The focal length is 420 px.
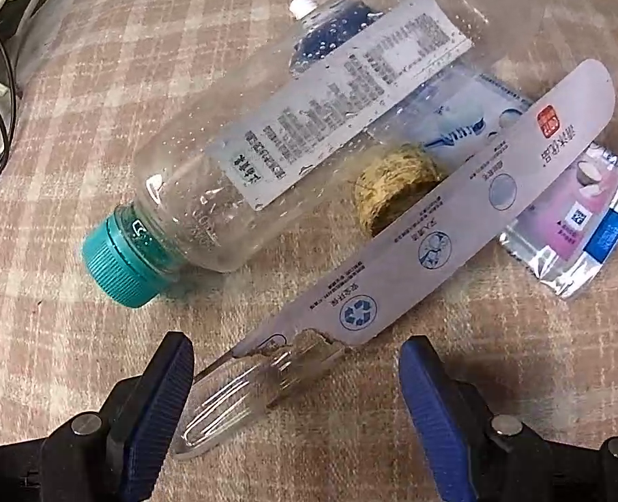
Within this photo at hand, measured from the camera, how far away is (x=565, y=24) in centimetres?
17.1

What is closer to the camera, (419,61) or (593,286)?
(593,286)

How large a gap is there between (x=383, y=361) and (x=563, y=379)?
0.07 meters

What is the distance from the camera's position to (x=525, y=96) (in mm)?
160

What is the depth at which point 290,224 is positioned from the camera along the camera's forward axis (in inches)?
6.07

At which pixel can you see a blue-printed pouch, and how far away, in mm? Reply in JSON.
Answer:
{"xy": [455, 112], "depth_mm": 155}

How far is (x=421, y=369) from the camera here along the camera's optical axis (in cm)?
10.1

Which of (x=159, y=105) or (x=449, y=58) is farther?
(x=159, y=105)

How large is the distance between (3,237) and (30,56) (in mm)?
138

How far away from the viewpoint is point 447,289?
140 millimetres

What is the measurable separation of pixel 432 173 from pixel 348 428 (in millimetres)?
85

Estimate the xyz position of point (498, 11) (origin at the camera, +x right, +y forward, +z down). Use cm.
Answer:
(10.1, 17.8, -12.4)

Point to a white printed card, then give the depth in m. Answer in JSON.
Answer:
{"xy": [436, 228], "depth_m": 0.124}

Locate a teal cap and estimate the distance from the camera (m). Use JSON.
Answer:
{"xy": [124, 261], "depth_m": 0.122}

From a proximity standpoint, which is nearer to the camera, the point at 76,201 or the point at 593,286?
the point at 593,286

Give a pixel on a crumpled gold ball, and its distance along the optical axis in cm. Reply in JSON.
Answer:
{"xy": [391, 194], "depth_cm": 12.2}

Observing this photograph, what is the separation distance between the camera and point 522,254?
0.454 ft

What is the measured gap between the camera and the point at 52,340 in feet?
0.49

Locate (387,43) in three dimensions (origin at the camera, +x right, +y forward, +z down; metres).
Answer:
(0.033, 0.155, -0.084)

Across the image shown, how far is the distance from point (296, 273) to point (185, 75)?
4.54 inches

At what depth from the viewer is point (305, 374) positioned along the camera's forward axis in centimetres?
13.3
